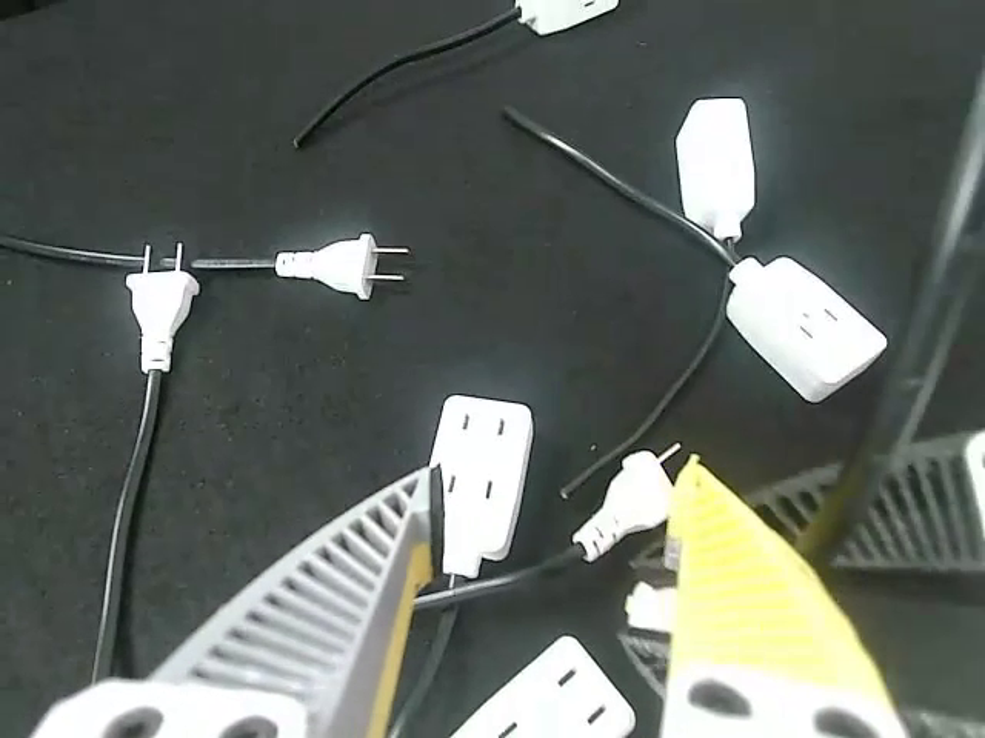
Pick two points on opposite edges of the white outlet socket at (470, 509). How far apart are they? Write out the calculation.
True size ≈ 5.6 cm
Endpoints: (460, 575), (489, 400)
Size in the image = √((489 - 460)² + (575 - 400)²) = 177 px
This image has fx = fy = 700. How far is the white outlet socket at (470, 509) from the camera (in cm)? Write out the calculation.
Depth = focal length · true size / size in the image = 700 · 5.6 / 177 = 22.1 cm
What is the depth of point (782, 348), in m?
0.247
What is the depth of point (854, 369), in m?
0.236
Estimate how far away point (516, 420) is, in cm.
22.8
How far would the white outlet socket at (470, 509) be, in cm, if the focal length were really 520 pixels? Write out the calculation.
Depth = focal length · true size / size in the image = 520 · 5.6 / 177 = 16.5 cm
